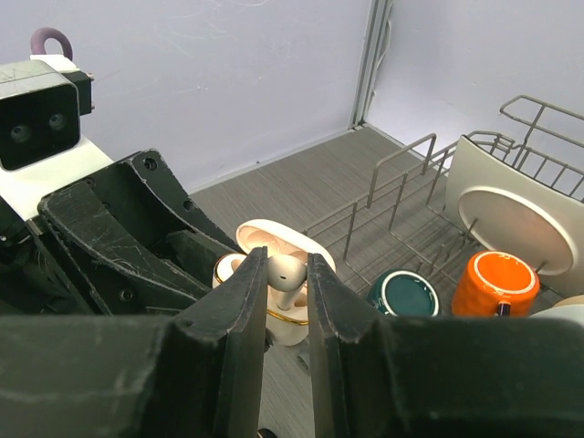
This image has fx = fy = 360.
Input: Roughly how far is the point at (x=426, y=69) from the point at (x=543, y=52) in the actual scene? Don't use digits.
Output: Two hundred thirty millimetres
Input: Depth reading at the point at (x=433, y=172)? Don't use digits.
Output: Seven hundred eighty-three millimetres
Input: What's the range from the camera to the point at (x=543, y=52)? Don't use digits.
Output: Five hundred eighty-four millimetres
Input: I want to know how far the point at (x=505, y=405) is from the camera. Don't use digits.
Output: Twenty-nine millimetres
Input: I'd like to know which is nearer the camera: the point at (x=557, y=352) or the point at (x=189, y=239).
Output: The point at (x=557, y=352)
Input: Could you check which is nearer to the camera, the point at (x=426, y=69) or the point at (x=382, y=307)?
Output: The point at (x=382, y=307)
